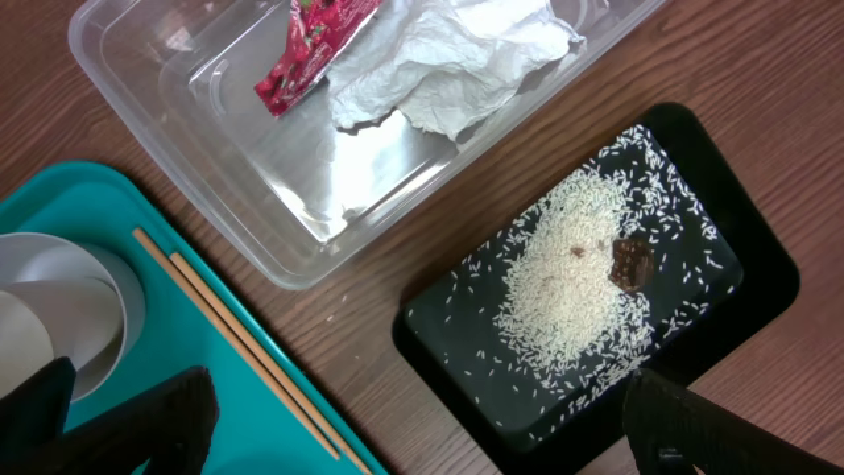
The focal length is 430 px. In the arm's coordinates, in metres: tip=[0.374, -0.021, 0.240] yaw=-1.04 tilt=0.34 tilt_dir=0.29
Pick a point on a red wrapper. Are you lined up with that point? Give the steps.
Red wrapper: pixel (326, 25)
Spot straight below the gripper: (394, 248)
Offset right in the picture ≈ -0.045 m
Offset up in the picture ≈ 0.154 m
Picture right, in the arm's axes = (cos(yaw), sin(yaw)) = (cos(-1.04), sin(-1.04)) = (0.506, -0.862)
Picture up, in the arm's axes = (-sin(yaw), cos(yaw)) = (0.862, 0.506)
Move = offset right × picture right + offset up × picture up = -0.045 × (0.506, -0.862) + 0.154 × (0.862, 0.506) = (0.110, 0.117) m
New position = tip + move = (0.374, -0.021) + (0.110, 0.117) = (0.484, 0.096) m
Distance to move = √(0.110² + 0.117²) = 0.161 m
Lined up (within 0.02 m)? 0.161 ≥ 0.02, so no
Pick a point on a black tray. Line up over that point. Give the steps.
Black tray: pixel (699, 345)
Spot straight below the gripper: (394, 248)
Offset right in the picture ≈ 0.252 m
Offset up in the picture ≈ -0.081 m
Picture right, in the arm's axes = (cos(yaw), sin(yaw)) = (cos(-1.04), sin(-1.04)) = (0.506, -0.862)
Picture up, in the arm's axes = (-sin(yaw), cos(yaw)) = (0.862, 0.506)
Move = offset right × picture right + offset up × picture up = 0.252 × (0.506, -0.862) + (-0.081) × (0.862, 0.506) = (0.058, -0.258) m
New position = tip + move = (0.374, -0.021) + (0.058, -0.258) = (0.432, -0.279) m
Distance to move = √(0.058² + (-0.258)²) = 0.264 m
Lined up before moving (within 0.02 m)? 0.264 ≥ 0.02, so no
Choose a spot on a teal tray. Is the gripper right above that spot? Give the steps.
Teal tray: pixel (81, 203)
Spot straight below the gripper: (394, 248)
Offset right in the picture ≈ -0.236 m
Offset up in the picture ≈ 0.035 m
Picture right, in the arm's axes = (cos(yaw), sin(yaw)) = (cos(-1.04), sin(-1.04)) = (0.506, -0.862)
Picture up, in the arm's axes = (-sin(yaw), cos(yaw)) = (0.862, 0.506)
Move = offset right × picture right + offset up × picture up = -0.236 × (0.506, -0.862) + 0.035 × (0.862, 0.506) = (-0.089, 0.221) m
New position = tip + move = (0.374, -0.021) + (-0.089, 0.221) = (0.285, 0.200) m
Distance to move = √((-0.089)² + 0.221²) = 0.238 m
Lined up (within 0.02 m)? 0.238 ≥ 0.02, so no
